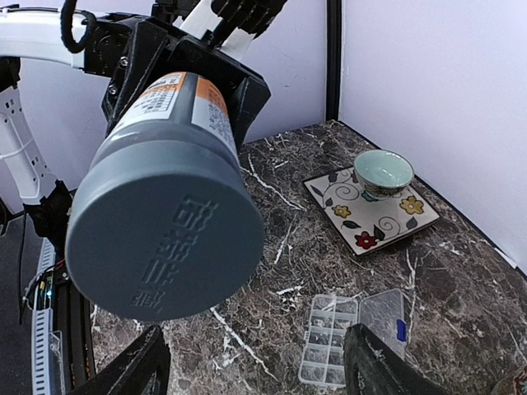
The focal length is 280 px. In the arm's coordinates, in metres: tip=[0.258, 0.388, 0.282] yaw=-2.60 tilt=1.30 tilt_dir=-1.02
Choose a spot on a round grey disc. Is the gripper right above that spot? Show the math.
Round grey disc: at (165, 238)
Spot straight below the gripper: below the image
Offset right in the image ≈ -0.017 m
Offset up in the image ≈ 0.003 m
Image right, in the arm's axes = (cos(yaw), sin(yaw)) = (cos(-2.60), sin(-2.60)) = (-0.857, -0.516)
Image up, in the arm's axes = (-sin(yaw), cos(yaw)) = (0.516, -0.857)
Move = offset right · image right + offset up · image up = -0.017 · (-0.857, -0.516) + 0.003 · (0.516, -0.857) = (0.016, 0.006) m
Target = tip + move = (0.258, 0.388) + (0.016, 0.006) = (0.274, 0.394) m
Distance to move = √(0.016² + 0.006²) = 0.017 m
Lined up (within 0.02 m)? 0.017 < 0.02, so yes
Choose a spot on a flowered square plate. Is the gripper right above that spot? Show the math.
Flowered square plate: at (370, 224)
Spot straight below the gripper: below the image
Offset right in the image ≈ 0.188 m
Offset up in the image ≈ 0.291 m
Image right, in the arm's axes = (cos(yaw), sin(yaw)) = (cos(-2.60), sin(-2.60)) = (-0.857, -0.516)
Image up, in the arm's axes = (-sin(yaw), cos(yaw)) = (0.516, -0.857)
Move = offset right · image right + offset up · image up = 0.188 · (-0.857, -0.516) + 0.291 · (0.516, -0.857) = (-0.011, -0.346) m
Target = tip + move = (0.258, 0.388) + (-0.011, -0.346) = (0.247, 0.042) m
Distance to move = √((-0.011)² + (-0.346)²) = 0.346 m
Lined up (within 0.02 m)? 0.346 ≥ 0.02, so no
